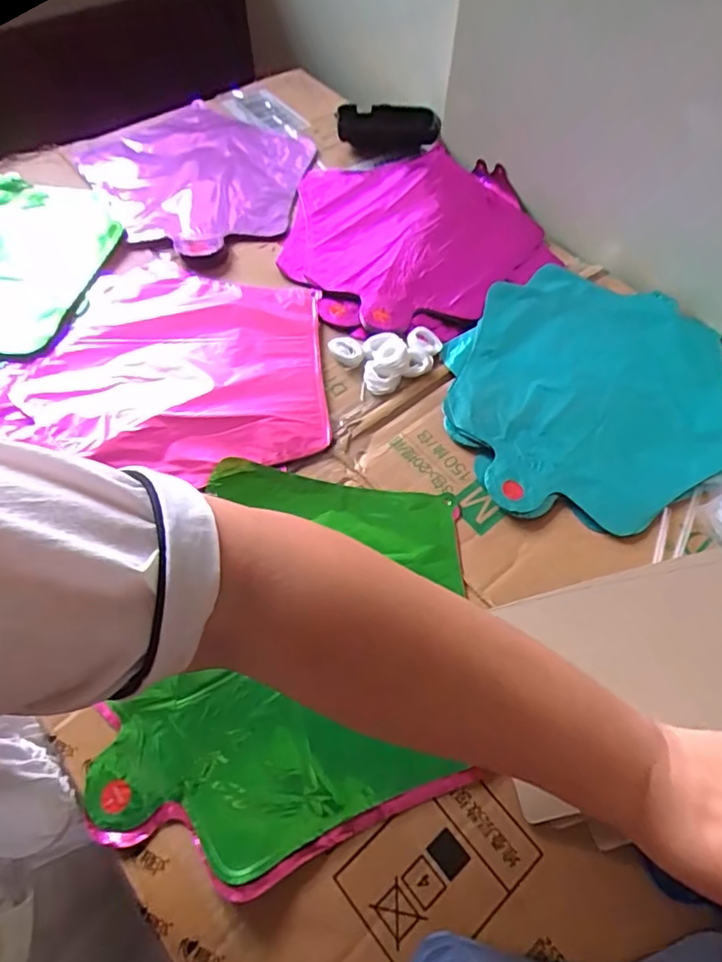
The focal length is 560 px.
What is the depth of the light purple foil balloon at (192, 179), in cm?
56.8
